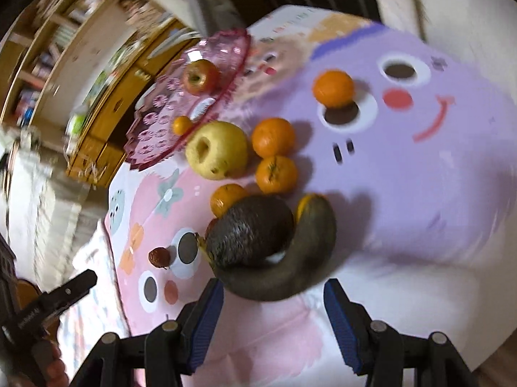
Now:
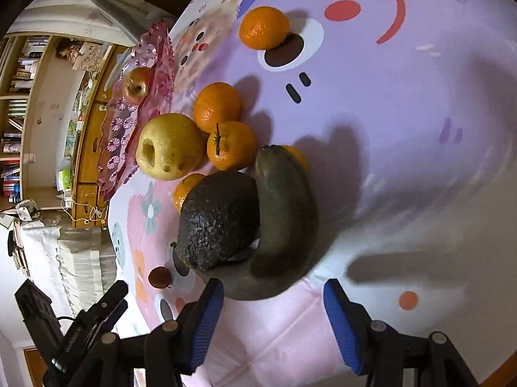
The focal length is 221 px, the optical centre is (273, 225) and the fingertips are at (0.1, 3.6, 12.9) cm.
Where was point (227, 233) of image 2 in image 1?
[263, 244]
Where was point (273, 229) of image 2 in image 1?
[300, 253]
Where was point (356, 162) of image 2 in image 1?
[366, 223]
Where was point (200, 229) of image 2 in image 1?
[242, 234]
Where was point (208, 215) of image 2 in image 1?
[254, 226]
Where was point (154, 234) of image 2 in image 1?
[165, 217]
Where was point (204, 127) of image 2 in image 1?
[259, 150]
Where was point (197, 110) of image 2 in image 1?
[257, 134]
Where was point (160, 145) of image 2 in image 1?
[217, 149]
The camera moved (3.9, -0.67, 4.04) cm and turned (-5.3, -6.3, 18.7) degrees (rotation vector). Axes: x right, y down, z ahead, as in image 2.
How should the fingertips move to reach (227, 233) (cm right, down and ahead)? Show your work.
Same point in image 1: (263, 244)
Lens distortion: small
Corrected for the turn = (263, 244) rotated by (5.3, 6.3, -18.7) degrees = (290, 222)
Shift in x = 290 − 227 = 63 px
Pixels from centre = 290 − 273 = 17 px
Depth = (focal length × move right − pixels from centre × move ahead) / shift = (221 × 3.9 − 17 × 4.04) / 63 = (861.9 − 68.68) / 63 = 793.22 / 63 = 12.6 cm
Right of the camera = (x − centre x) × depth / focal length = (227 − 273) × 12.6 / 221 = -2.6 cm
Down from the camera = (y − centre y) × depth / focal length = (233 − 225) × 12.6 / 221 = 0.5 cm
Offset = (right, down, depth) − fingertips = (-2.6, 0.5, 12.6) − (0.1, 3.6, 12.9) = (-2.7, -3.1, -0.3) cm
Would the fingertips close on that exact spot? no
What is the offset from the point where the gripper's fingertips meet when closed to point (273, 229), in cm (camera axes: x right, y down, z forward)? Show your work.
Same point in image 1: (300, 253)
Lens distortion: small
Corrected for the turn = (300, 253) rotated by (5.3, 6.3, -18.7) degrees = (329, 219)
Shift in x = 329 − 273 = 56 px
Pixels from centre = 329 − 273 = 56 px
Depth = (focal length × move right − pixels from centre × move ahead) / shift = (221 × 3.9 − 56 × 4.04) / 56 = (861.9 − 226.24) / 56 = 635.66 / 56 = 11.4 cm
Right of the camera = (x − centre x) × depth / focal length = (273 − 273) × 11.4 / 221 = 0.0 cm
Down from the camera = (y − centre y) × depth / focal length = (229 − 225) × 11.4 / 221 = 0.2 cm
Offset = (right, down, depth) − fingertips = (0.0, 0.2, 11.4) − (0.1, 3.6, 12.9) = (-0.1, -3.4, -1.5) cm
Would the fingertips close on that exact spot? no
